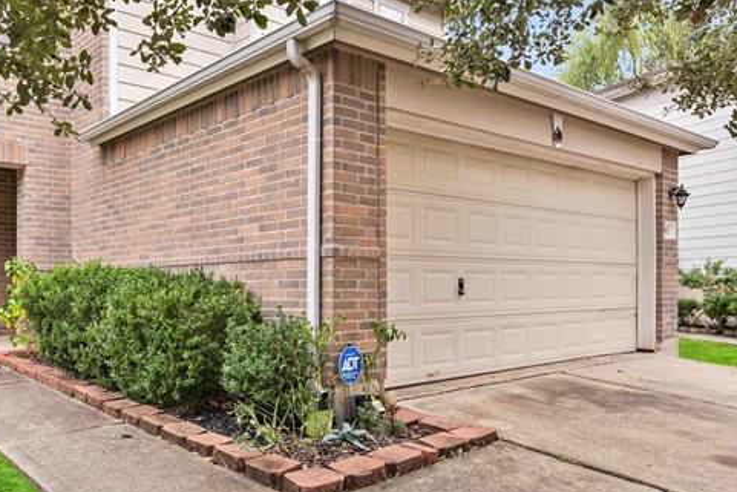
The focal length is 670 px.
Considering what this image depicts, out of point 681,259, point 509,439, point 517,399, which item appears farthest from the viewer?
point 681,259

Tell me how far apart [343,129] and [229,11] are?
205 cm

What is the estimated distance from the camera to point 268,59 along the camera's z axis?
193 inches

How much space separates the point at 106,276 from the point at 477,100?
3785 millimetres

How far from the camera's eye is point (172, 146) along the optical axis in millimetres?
6337

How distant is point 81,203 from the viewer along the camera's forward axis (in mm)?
8268

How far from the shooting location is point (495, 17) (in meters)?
4.31

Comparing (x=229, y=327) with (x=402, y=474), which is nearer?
(x=402, y=474)

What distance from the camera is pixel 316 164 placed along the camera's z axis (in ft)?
15.5

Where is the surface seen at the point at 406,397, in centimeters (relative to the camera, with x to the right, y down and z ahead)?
(25, 119, 573)

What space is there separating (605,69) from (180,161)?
13.8 m

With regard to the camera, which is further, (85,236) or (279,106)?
(85,236)

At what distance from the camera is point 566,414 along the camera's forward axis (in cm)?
561

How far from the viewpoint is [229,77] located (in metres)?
5.32

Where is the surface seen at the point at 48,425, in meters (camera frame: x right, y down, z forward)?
(-2.36, 1.31, 4.74)

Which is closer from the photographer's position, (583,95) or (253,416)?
(253,416)

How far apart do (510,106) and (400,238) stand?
1.81 meters

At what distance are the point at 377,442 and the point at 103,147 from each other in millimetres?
5205

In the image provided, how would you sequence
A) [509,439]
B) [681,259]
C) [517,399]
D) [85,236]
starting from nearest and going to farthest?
[509,439], [517,399], [85,236], [681,259]

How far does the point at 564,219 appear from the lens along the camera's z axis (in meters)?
7.60

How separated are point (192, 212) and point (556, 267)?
3888 millimetres

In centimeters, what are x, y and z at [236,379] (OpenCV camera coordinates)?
(-92, 89, 457)

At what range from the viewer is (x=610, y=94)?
14.8 meters
